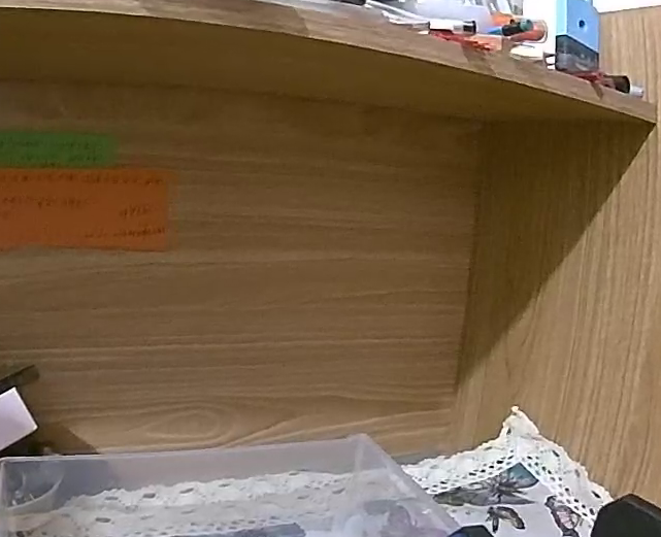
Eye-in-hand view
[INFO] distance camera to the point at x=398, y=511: 39.1 centimetres
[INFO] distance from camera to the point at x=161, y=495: 38.6 centimetres
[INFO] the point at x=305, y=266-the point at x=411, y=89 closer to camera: the point at x=411, y=89
